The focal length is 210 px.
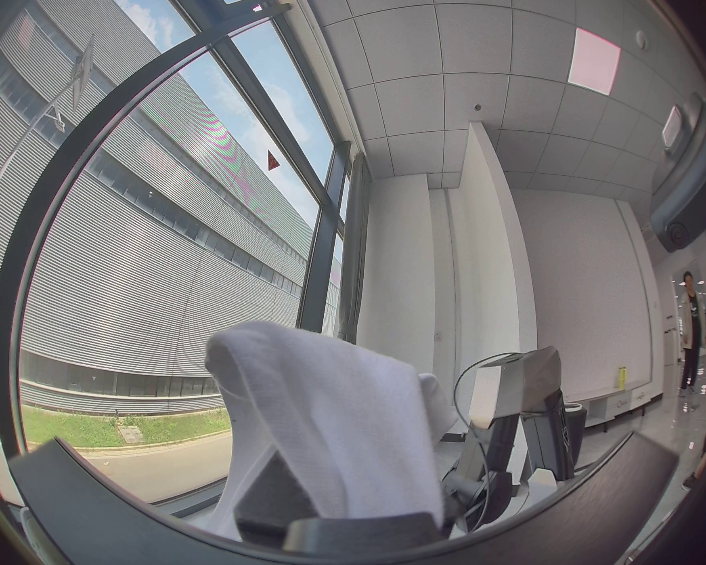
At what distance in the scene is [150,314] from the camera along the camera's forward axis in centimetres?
52.1

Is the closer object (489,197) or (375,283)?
(489,197)

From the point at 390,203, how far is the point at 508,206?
4.483ft

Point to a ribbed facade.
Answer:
(140,286)

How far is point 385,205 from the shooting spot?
239.0 cm

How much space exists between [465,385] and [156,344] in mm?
2187

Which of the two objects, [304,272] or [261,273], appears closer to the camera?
[261,273]

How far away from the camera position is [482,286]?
175.4cm

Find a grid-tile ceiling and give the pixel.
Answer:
[453, 69]

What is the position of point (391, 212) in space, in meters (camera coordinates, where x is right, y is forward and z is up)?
(0.446, 2.333, 0.802)

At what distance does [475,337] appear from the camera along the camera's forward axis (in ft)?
5.98

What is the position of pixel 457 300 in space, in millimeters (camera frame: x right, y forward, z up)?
(1068, 2032, -191)

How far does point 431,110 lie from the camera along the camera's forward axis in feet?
5.43

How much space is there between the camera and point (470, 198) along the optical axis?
6.651 feet

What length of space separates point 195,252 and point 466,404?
224.8cm

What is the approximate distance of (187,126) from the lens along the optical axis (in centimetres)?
56.8

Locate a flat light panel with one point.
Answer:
[596,59]

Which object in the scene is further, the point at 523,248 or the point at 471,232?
the point at 471,232

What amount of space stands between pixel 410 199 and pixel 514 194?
150.7 centimetres

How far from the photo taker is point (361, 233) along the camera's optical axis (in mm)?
1974
